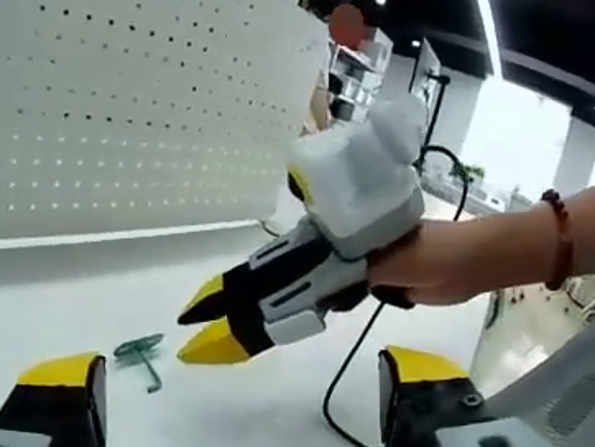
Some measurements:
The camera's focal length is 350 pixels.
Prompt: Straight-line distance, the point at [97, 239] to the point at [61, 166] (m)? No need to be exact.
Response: about 0.11 m

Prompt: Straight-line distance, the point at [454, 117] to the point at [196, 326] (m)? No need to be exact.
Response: about 5.75 m

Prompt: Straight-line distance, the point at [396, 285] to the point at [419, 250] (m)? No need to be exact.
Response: about 0.03 m

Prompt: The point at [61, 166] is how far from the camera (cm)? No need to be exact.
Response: about 30 cm

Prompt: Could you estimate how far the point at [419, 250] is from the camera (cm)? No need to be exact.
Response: about 20 cm

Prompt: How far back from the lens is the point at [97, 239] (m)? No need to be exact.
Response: about 0.37 m

